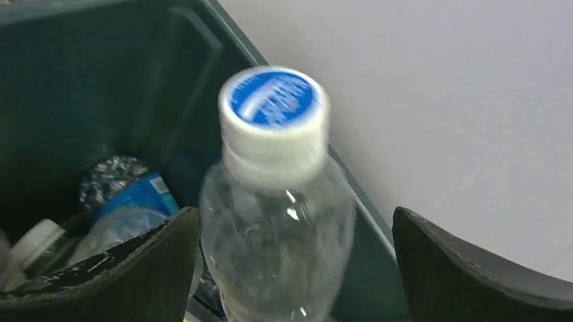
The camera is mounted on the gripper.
[request] How deep is the bin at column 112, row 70 relative to the fingertips, in the gripper's pointing direction? Report lengths in cm.
[reply] 13.2 centimetres.
[request] lateral offset of the bin from the gripper fingers? Report lengths in cm.
[reply] Left: 12.6 centimetres.
